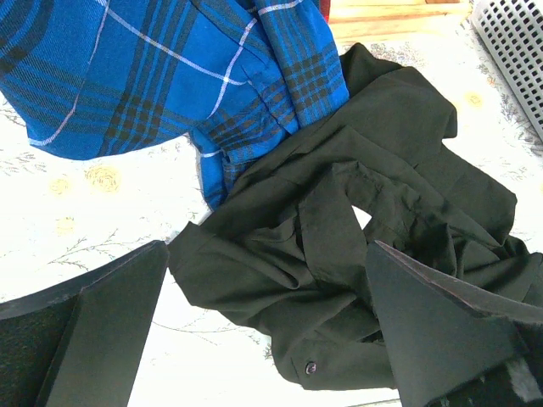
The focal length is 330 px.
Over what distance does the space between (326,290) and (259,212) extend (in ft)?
0.30

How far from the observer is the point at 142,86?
247 millimetres

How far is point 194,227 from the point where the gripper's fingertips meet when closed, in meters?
0.13

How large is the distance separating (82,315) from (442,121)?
352 mm

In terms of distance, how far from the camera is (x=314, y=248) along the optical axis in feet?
0.90

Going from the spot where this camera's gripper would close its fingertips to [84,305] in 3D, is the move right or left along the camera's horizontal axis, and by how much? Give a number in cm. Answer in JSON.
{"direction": "left", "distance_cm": 4.5}

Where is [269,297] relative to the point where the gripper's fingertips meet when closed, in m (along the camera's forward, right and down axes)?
(0.136, 0.000, 0.058)

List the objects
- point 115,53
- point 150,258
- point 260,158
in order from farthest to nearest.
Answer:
point 260,158 > point 115,53 > point 150,258

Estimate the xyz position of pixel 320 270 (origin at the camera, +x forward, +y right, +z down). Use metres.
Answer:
(0.282, 0.040, 0.053)

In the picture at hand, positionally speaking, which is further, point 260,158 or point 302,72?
point 260,158

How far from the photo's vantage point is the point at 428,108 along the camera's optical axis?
0.33 metres

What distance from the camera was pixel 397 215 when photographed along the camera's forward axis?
1.071ft

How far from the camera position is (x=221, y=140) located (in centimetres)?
30.1

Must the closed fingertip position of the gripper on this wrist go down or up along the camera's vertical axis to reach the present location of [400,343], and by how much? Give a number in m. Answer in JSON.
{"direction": "down", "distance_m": 0.028}

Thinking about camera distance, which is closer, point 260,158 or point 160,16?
point 160,16

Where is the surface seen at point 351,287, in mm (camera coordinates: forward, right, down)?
(290, 69, 69)

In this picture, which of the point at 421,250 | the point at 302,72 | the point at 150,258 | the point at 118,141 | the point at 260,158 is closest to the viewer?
the point at 150,258

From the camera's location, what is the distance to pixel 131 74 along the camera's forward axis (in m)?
0.24

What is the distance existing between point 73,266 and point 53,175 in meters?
0.09

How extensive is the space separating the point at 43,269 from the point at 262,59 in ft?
0.88

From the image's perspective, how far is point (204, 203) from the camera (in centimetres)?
34.3

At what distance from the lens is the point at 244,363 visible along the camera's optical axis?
31.7 centimetres

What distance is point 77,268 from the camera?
0.30 meters

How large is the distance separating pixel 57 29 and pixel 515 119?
0.57 metres

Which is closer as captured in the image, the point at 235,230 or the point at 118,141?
the point at 118,141

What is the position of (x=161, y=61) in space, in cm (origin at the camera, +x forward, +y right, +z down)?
(25.0, -8.6, -11.3)

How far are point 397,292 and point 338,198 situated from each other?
16.3 centimetres
